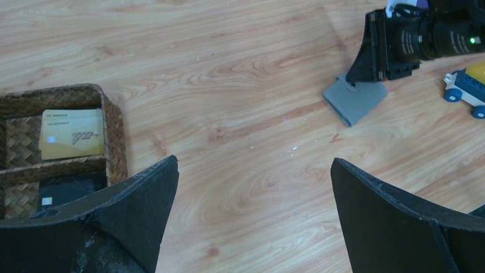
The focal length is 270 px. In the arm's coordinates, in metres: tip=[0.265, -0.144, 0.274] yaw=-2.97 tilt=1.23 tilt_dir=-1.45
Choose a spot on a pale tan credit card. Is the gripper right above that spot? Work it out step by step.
Pale tan credit card: pixel (70, 135)
Where the gripper would land: (227, 201)
Gap right in the picture ≈ -0.215 m
Gap up in the picture ≈ 0.079 m
Picture right, in the arm's axes = (cos(yaw), sin(yaw)) = (cos(-2.97), sin(-2.97)) = (-0.985, -0.171)
Picture up, in the arm's axes = (-sin(yaw), cos(yaw)) = (0.171, -0.985)
Move = gap right * picture right + gap up * picture up = -0.215 * (-0.985, -0.171) + 0.079 * (0.171, -0.985) = (0.225, -0.041) m
Goal = tip + move = (0.265, -0.144) + (0.225, -0.041) = (0.490, -0.185) m
Distance to move = sqrt(0.225^2 + (-0.041)^2) = 0.229 m
Lined up (within 0.02 m)? 0.229 >= 0.02, so no
